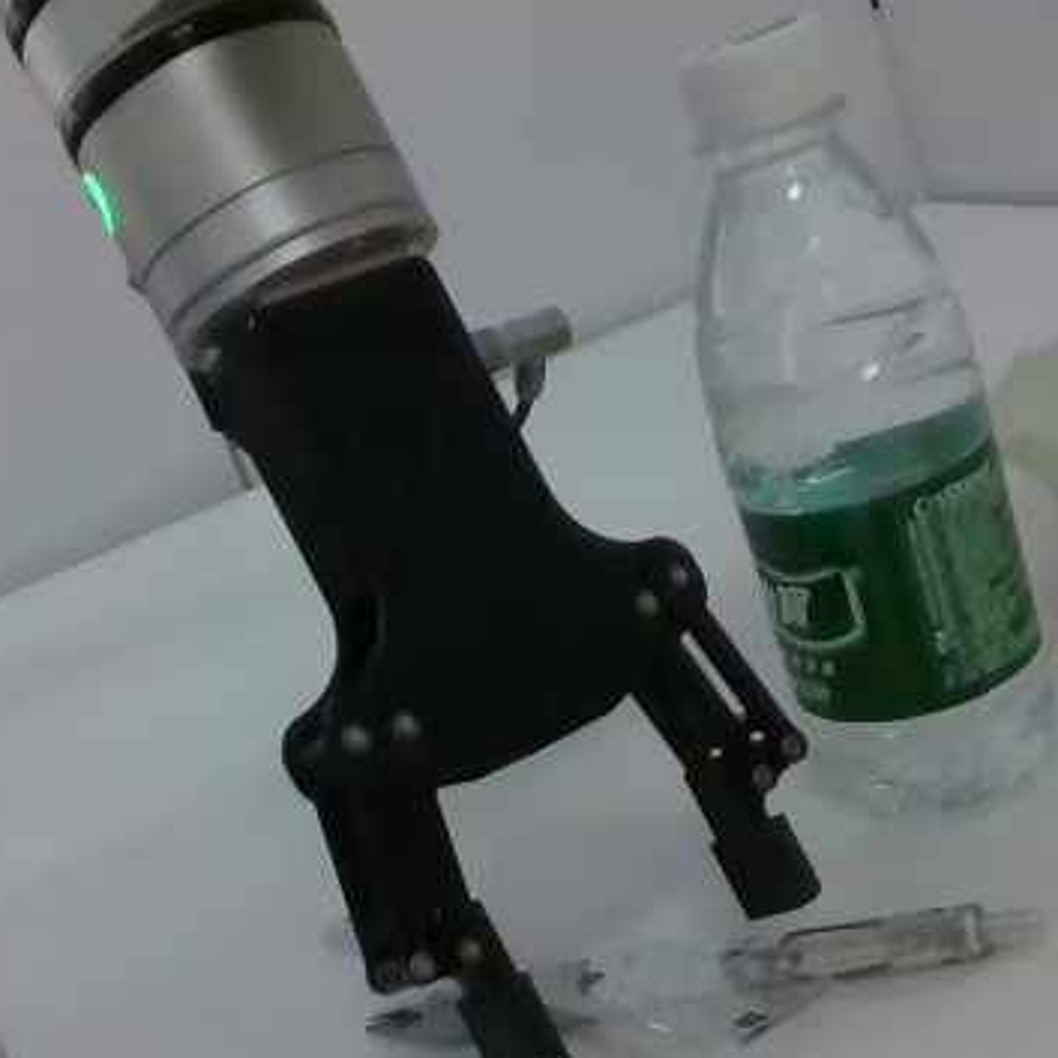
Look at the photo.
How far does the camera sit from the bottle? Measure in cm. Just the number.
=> 39.0
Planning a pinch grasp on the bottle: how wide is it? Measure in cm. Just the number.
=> 5.9
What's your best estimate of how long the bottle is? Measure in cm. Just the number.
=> 17.7
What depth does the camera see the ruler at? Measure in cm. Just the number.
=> 38.7
